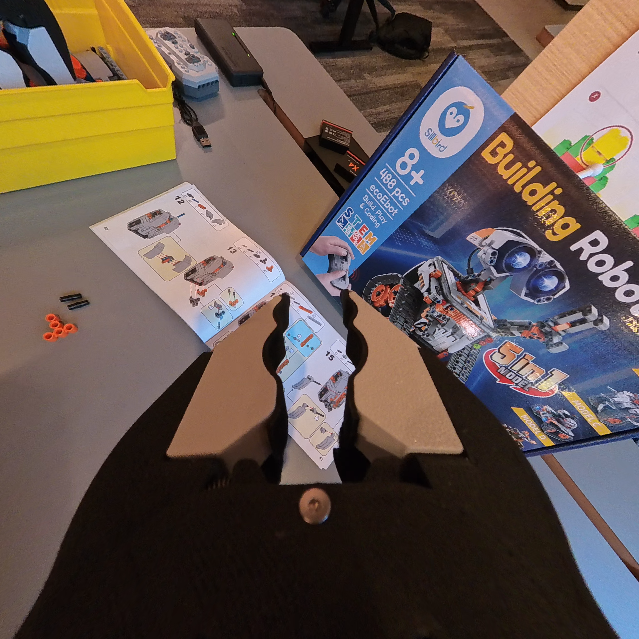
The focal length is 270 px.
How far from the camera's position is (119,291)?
282mm

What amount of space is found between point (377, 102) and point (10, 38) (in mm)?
2120

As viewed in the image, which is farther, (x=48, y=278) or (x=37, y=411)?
(x=48, y=278)

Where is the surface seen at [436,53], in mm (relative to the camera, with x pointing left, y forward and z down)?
(-1037, 2376, -2359)

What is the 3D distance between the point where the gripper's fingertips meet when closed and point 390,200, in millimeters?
159

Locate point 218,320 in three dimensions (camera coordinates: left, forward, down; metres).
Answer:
(0.110, 0.293, 0.001)

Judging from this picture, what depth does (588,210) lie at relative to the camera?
18.6 cm

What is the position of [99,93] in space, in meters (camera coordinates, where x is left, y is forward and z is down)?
(0.203, 0.247, -0.208)

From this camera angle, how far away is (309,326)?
1.078 feet

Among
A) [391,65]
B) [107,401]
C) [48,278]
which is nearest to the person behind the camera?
[107,401]

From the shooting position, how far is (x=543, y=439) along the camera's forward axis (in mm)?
253

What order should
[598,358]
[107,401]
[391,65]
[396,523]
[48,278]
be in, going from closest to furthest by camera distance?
[396,523]
[598,358]
[107,401]
[48,278]
[391,65]

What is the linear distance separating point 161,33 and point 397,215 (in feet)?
1.456

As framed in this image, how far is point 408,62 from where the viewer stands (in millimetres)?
2161

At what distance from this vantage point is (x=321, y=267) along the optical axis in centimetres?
32.5

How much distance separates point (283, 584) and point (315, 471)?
10.43 inches

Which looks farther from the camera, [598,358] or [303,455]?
[303,455]

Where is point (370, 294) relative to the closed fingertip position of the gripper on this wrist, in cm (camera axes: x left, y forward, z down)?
(-5.9, 14.8, -1.5)

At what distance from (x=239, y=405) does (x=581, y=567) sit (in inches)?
20.17

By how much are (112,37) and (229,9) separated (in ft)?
6.916

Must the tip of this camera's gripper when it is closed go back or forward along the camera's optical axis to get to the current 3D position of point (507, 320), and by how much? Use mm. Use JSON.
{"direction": "forward", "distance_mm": 82}

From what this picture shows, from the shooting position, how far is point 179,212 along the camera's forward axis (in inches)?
13.09

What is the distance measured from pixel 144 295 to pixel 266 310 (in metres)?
0.239

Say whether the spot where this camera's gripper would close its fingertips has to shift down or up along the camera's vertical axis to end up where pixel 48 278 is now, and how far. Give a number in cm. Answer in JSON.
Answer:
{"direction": "up", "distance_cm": 2.8}

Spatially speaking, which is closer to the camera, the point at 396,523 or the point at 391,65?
the point at 396,523

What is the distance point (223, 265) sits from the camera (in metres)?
0.313

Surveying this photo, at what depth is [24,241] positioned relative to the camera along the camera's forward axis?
0.891ft
